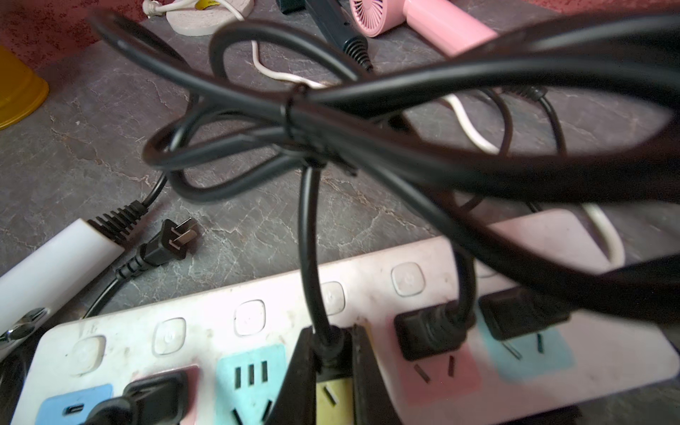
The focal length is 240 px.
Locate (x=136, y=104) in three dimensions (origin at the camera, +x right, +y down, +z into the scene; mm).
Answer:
(-219, -106, 262)

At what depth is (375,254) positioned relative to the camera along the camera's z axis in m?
0.13

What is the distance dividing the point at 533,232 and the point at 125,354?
22.2cm

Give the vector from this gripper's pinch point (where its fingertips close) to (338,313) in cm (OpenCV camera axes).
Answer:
(0.1, -0.1, 2.5)

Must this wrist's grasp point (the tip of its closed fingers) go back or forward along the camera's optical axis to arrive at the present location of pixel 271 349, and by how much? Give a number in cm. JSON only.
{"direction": "forward", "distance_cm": 2.1}

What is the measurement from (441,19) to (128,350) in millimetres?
333

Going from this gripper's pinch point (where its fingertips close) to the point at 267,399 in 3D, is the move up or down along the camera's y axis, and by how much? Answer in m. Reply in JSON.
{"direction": "down", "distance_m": 0.029}

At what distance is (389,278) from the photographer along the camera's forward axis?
12.7cm

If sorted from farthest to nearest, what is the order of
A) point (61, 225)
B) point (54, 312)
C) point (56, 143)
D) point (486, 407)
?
point (56, 143) > point (61, 225) > point (54, 312) > point (486, 407)

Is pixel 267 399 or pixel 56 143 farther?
pixel 56 143

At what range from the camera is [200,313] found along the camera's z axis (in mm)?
126

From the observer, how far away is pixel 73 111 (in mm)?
265

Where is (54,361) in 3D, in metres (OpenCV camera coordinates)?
(-0.142, 0.072, 0.121)

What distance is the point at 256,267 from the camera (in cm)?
16.7

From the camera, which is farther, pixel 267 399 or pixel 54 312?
pixel 54 312

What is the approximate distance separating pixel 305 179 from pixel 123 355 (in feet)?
0.45

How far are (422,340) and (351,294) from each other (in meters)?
0.04

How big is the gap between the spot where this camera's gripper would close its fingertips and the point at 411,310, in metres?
0.04

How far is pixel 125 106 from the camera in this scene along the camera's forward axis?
0.26m

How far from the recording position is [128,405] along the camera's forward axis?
3.41 inches

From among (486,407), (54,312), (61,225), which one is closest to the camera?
(486,407)

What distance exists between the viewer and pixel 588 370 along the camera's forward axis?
0.338ft

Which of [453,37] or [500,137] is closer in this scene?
[500,137]

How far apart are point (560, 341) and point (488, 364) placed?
3.5 centimetres

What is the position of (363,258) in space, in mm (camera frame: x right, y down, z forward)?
(16, 26, 133)

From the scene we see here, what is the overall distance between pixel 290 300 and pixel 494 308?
3.87 inches

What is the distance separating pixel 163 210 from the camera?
19.5 centimetres
